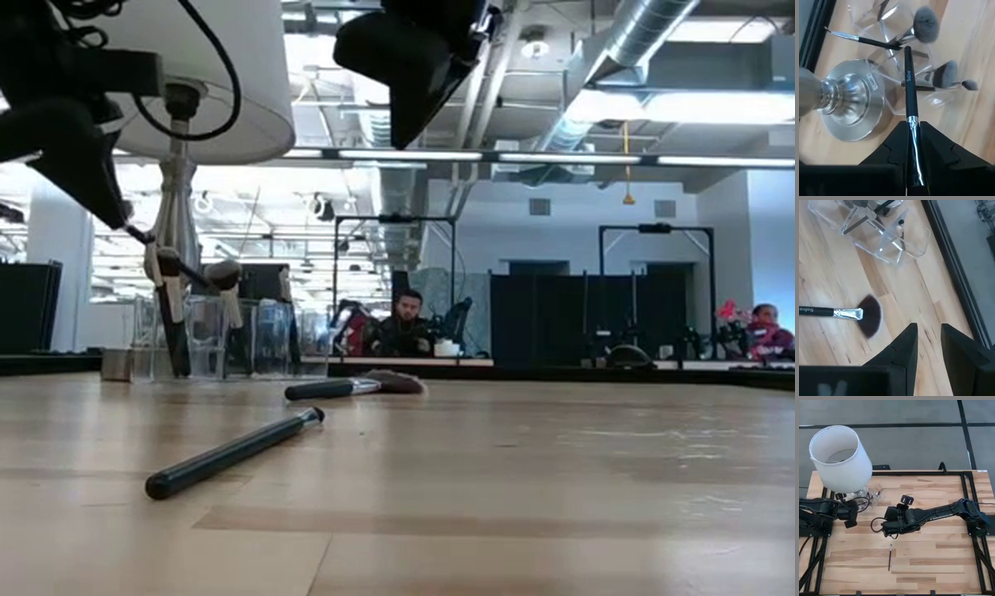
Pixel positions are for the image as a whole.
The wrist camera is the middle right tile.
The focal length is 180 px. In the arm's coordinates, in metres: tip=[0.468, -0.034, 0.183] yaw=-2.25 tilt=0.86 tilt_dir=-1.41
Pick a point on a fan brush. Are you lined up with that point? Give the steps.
Fan brush: pixel (830, 313)
Where the gripper would land if lowered vertically: (838, 335)
Error right in the picture ≈ -0.017 m
Error up in the picture ≈ 0.030 m
Picture right, in the arm's axes = (cos(yaw), sin(yaw)) = (cos(-2.25), sin(-2.25)) = (-0.628, -0.778)
Picture up, in the arm's axes = (-sin(yaw), cos(yaw)) = (0.778, -0.628)
Move = error right · picture right + error up · picture up = -0.017 · (-0.628, -0.778) + 0.030 · (0.778, -0.628) = (0.034, -0.006) m
New position = tip + move = (0.468, -0.034) + (0.034, -0.006) = (0.502, -0.040) m
Distance to move = √(0.034² + (-0.006)²) = 0.035 m
Lined up (within 0.02 m)? 0.035 ≥ 0.02, so no
